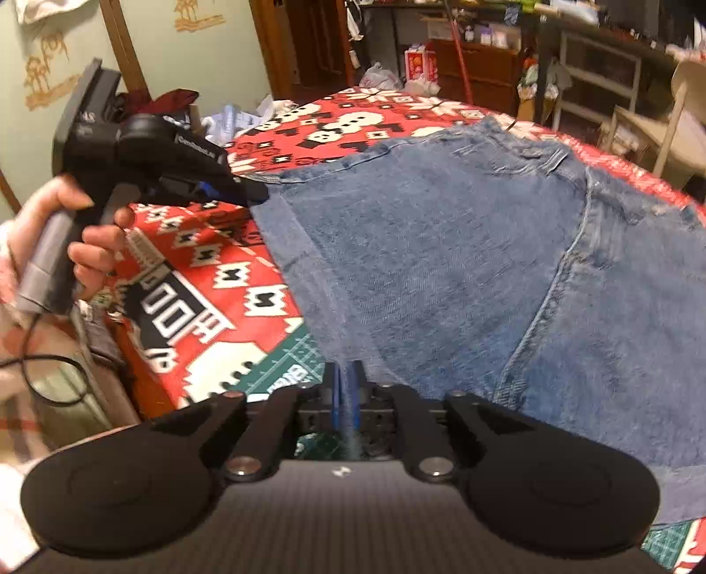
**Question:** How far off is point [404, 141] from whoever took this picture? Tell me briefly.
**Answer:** Along the camera's viewing axis, point [404, 141] is 0.349 m out.

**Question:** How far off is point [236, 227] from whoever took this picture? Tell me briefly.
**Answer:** Along the camera's viewing axis, point [236, 227] is 0.297 m out.

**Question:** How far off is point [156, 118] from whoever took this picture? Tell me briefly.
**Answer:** Along the camera's viewing axis, point [156, 118] is 0.172 m out.

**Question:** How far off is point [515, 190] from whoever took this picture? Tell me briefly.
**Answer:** Along the camera's viewing axis, point [515, 190] is 0.260 m out.

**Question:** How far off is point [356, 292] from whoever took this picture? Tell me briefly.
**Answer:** Along the camera's viewing axis, point [356, 292] is 0.214 m out.

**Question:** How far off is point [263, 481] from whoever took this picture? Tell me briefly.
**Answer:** Along the camera's viewing axis, point [263, 481] is 0.052 m out.

